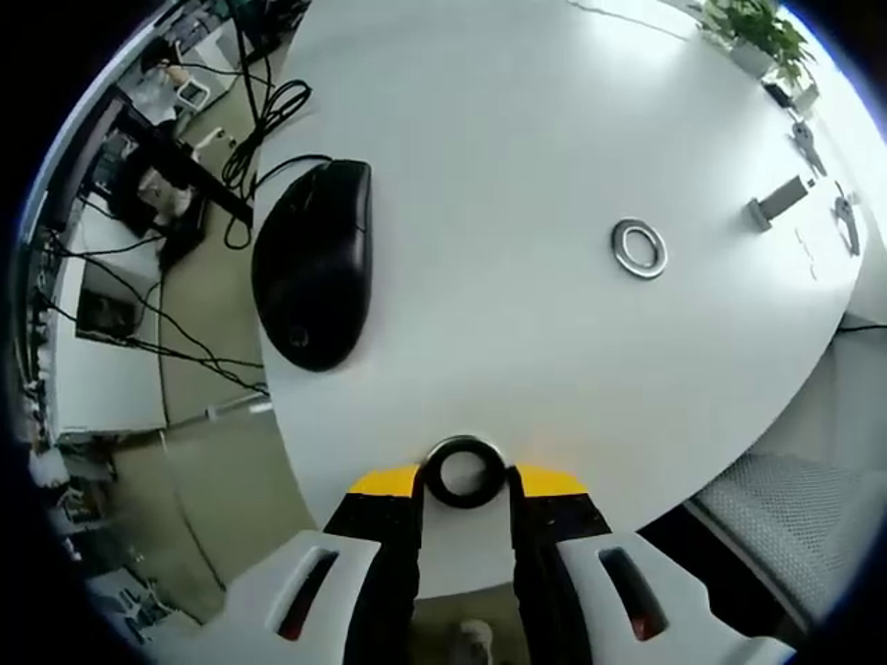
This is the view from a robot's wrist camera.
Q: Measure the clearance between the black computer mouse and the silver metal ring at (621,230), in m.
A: approx. 0.13 metres
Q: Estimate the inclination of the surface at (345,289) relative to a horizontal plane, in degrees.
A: approx. 21°
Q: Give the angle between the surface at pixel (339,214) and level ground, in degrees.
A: approx. 6°
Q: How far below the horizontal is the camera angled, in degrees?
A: approx. 80°
